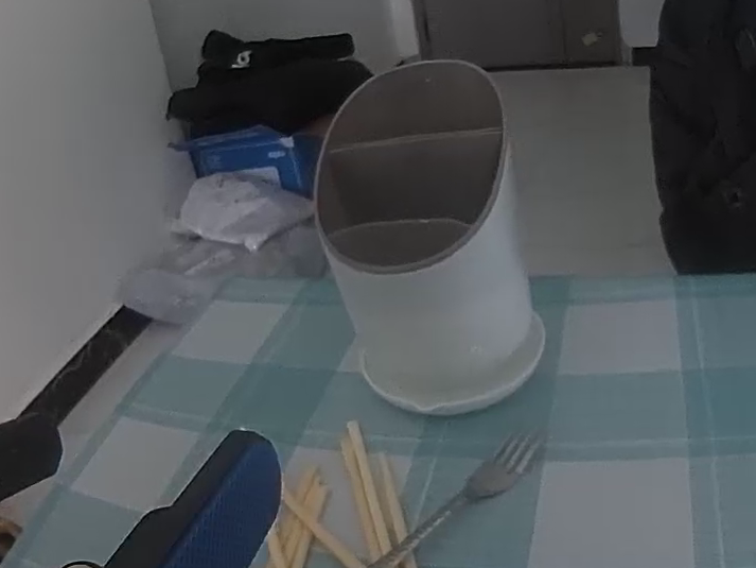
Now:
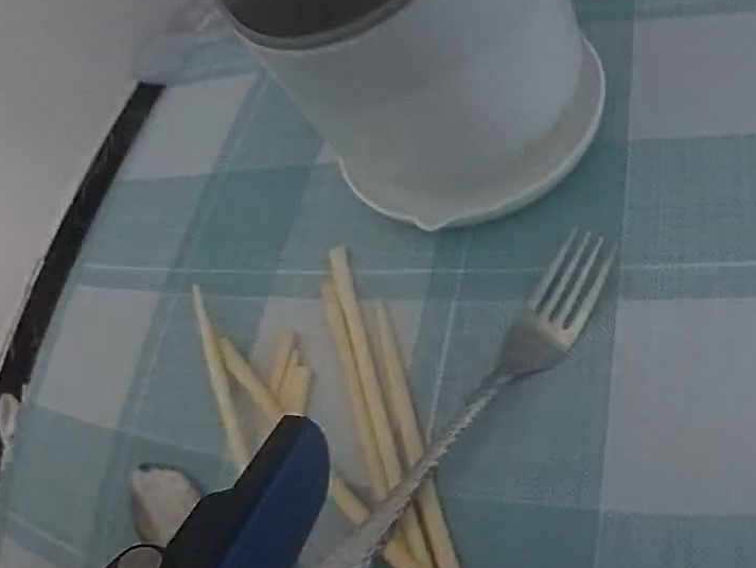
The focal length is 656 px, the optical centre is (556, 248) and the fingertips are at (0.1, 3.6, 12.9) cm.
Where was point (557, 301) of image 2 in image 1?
[506, 456]
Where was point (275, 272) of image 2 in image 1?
[302, 431]
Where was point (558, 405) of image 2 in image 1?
[501, 516]
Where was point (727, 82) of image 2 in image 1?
[626, 343]
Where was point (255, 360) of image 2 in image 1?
[285, 480]
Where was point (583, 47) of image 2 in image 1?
[532, 314]
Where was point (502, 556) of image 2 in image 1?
out of view
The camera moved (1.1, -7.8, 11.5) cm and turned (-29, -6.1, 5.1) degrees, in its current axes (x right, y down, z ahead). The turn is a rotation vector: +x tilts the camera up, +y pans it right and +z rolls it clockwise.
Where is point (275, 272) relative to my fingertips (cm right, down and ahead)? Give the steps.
Same point in image 1: (302, 431)
Lens distortion: too large to triangulate
Estimated depth ≈ 25.1 cm
Right of the camera ≈ -11.5 cm
Down from the camera ≈ 1.0 cm
From the fingertips = (right, down, depth) - fingertips = (-11.5, 1.0, 25.1) - (0.1, 3.6, 12.9) = (-11.6, -2.6, 12.2) cm
Between the fingers? no
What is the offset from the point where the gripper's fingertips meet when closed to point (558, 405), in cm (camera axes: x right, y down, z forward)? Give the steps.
Same point in image 1: (501, 516)
Lens distortion: too large to triangulate
Estimated depth ≈ 19.6 cm
Right of the camera = (x - centre x) × depth / focal length = (558 - 556) × 19.6 / 656 = 0.1 cm
Down from the camera = (y - centre y) × depth / focal length = (405 - 248) × 19.6 / 656 = 4.7 cm
From the fingertips = (right, down, depth) - fingertips = (0.1, 4.7, 19.6) - (0.1, 3.6, 12.9) = (0.0, 1.1, 6.7) cm
Between the fingers? no
